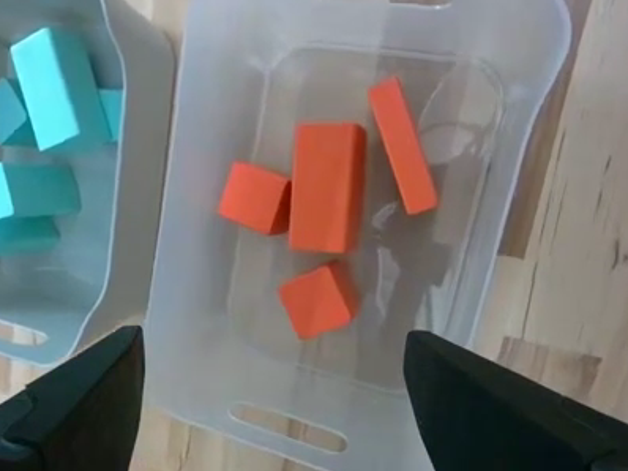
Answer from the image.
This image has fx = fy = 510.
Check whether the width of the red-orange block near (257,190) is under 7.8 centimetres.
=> Yes.
